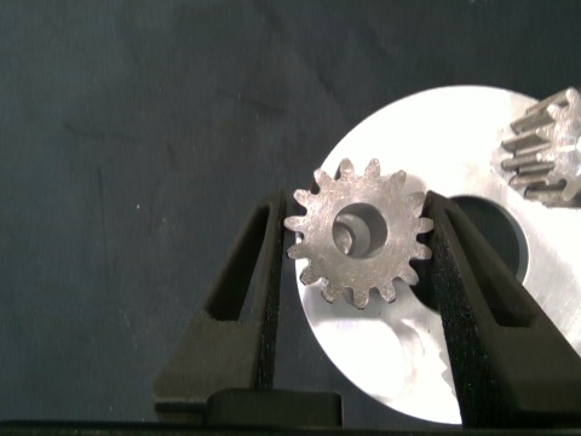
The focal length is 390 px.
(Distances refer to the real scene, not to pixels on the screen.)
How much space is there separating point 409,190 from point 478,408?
0.10m

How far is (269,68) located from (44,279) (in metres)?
0.13

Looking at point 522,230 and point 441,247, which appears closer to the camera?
point 441,247

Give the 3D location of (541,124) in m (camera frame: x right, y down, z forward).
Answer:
(0.092, -0.035, 0.137)

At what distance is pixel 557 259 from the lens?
0.510ft

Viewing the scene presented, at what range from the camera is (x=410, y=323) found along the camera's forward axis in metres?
0.16

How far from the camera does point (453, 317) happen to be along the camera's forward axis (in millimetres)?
92

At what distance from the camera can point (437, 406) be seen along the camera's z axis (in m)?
0.16

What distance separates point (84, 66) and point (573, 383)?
200 millimetres

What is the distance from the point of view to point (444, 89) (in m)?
0.16

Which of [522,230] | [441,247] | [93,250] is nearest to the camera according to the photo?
[441,247]

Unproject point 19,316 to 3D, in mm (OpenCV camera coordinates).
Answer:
(-118, 43, 181)

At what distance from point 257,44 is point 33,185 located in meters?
0.12

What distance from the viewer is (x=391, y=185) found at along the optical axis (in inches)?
4.19

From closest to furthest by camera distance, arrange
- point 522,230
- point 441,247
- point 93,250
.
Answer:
point 441,247 < point 522,230 < point 93,250

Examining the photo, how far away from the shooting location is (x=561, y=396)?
0.06m

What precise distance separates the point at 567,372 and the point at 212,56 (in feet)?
0.54

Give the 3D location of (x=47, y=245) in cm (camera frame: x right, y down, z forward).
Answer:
(-10.5, 1.2, 17.9)

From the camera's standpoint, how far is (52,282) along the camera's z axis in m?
0.18

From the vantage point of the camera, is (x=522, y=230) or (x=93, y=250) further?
(x=93, y=250)

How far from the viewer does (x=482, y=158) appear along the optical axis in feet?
0.52

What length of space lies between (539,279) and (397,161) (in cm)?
7.7

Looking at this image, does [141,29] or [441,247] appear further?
[141,29]
